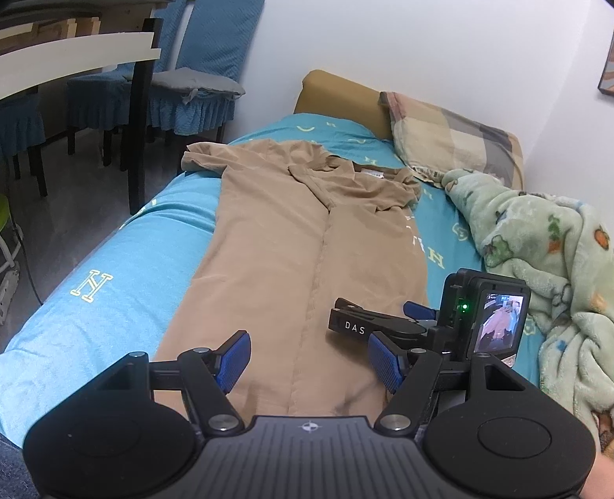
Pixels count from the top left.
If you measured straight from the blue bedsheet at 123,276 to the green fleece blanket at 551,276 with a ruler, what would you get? 28.9 inches
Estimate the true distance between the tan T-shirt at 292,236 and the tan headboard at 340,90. 36.9 inches
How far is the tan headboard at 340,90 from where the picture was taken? 42.4 inches
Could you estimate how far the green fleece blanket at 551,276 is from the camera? 17.8 inches
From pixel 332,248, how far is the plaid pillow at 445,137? 32.9 inches
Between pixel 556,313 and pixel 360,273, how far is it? 17.8 inches
